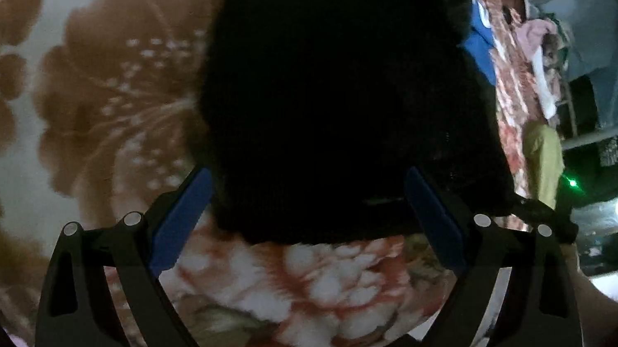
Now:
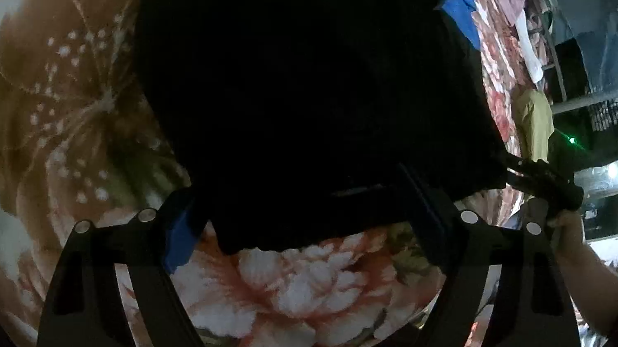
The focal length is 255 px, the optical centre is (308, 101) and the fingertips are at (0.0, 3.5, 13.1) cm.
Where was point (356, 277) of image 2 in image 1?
[376, 277]
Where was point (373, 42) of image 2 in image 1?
[405, 76]
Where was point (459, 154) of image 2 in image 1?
[470, 180]
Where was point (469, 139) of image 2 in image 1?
[480, 167]
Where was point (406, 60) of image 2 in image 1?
[430, 93]
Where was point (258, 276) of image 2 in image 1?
[297, 267]
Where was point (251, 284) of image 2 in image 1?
[291, 274]
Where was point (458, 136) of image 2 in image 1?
[471, 163]
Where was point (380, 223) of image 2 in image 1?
[400, 233]
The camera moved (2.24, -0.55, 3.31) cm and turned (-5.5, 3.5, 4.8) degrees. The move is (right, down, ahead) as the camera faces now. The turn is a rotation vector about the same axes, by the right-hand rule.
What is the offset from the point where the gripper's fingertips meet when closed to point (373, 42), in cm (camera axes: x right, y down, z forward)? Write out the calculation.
In image 1: (405, 76)
Lens distortion: too large to triangulate
Estimated depth ≈ 21.8 cm
Right of the camera ≈ 5.8 cm
Down from the camera ≈ -5.3 cm
Offset = (right, down, depth) - fingertips = (5.8, -5.3, 21.8) - (0.0, 3.5, 13.1) = (5.8, -8.8, 8.7) cm
Would the fingertips close on that exact spot? no
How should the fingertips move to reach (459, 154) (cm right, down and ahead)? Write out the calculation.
In image 1: (470, 180)
Lens distortion: too large to triangulate
Estimated depth ≈ 26.2 cm
Right of the camera ≈ 18.1 cm
Down from the camera ≈ 6.4 cm
Offset = (right, down, depth) - fingertips = (18.1, 6.4, 26.2) - (0.0, 3.5, 13.1) = (18.1, 2.9, 13.1) cm
Would the fingertips close on that exact spot? no
